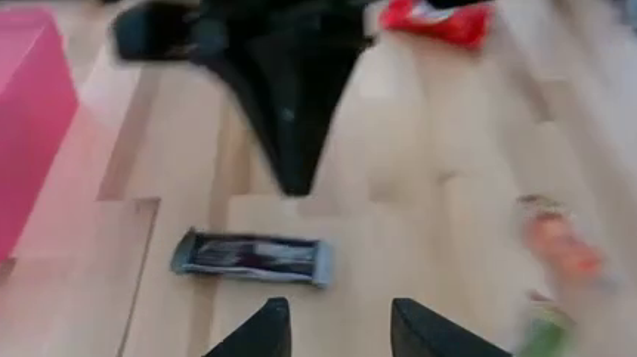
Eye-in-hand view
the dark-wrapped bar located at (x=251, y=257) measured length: 3.5 inches.
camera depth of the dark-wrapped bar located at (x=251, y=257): 10.5 inches.
